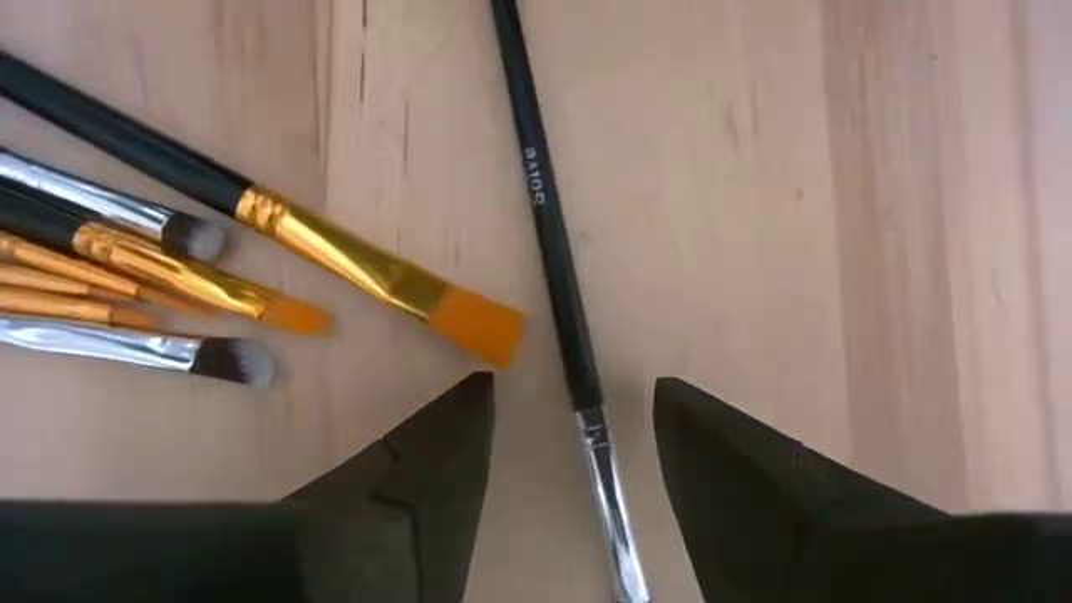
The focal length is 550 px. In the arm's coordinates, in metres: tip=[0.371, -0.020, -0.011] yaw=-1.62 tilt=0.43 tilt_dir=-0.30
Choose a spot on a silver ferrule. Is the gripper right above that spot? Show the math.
Silver ferrule: pixel (607, 486)
Spot straight below the gripper: (584, 397)
Gap right in the image ~ 0.005 m
Gap up in the image ~ -0.019 m
Image right, in the arm's axes = (cos(yaw), sin(yaw)) = (cos(-1.62), sin(-1.62)) = (-0.049, -0.999)
Image up, in the arm's axes = (-sin(yaw), cos(yaw)) = (0.999, -0.049)
Move = gap right * image right + gap up * image up = 0.005 * (-0.049, -0.999) + (-0.019) * (0.999, -0.049) = (-0.019, -0.004) m
Goal = tip + move = (0.371, -0.020) + (-0.019, -0.004) = (0.352, -0.024) m
Distance to move = sqrt((-0.019)**2 + (-0.004)**2) = 0.019 m
Lined up (within 0.02 m)? 0.019 < 0.02, so yes
